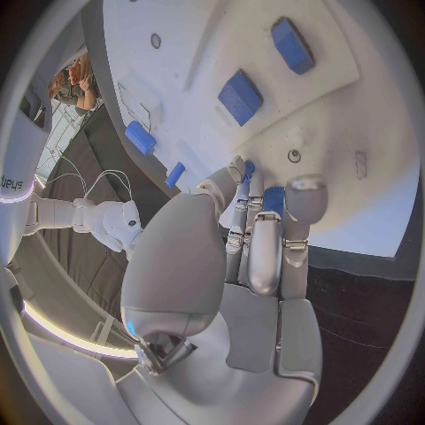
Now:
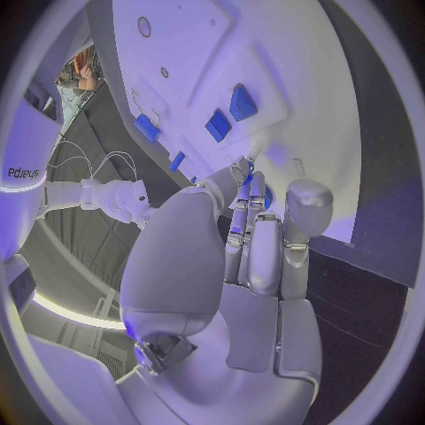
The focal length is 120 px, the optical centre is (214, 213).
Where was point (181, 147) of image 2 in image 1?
[180, 156]
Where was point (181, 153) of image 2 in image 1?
[179, 165]
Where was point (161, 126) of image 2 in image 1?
[155, 132]
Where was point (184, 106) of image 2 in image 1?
[183, 87]
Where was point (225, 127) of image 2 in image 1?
[254, 97]
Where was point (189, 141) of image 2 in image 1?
[190, 146]
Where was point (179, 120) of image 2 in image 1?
[176, 117]
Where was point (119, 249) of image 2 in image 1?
[118, 274]
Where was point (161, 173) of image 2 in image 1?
[161, 196]
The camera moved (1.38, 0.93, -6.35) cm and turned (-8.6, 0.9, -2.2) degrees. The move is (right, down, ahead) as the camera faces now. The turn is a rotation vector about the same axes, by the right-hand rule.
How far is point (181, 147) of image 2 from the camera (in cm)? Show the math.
Same point in image 1: (180, 156)
Lens distortion: too large to triangulate
Estimated depth ≈ 22.5 cm
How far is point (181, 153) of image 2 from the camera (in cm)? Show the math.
Same point in image 1: (179, 165)
Lens distortion: too large to triangulate
Estimated depth ≈ 23.7 cm
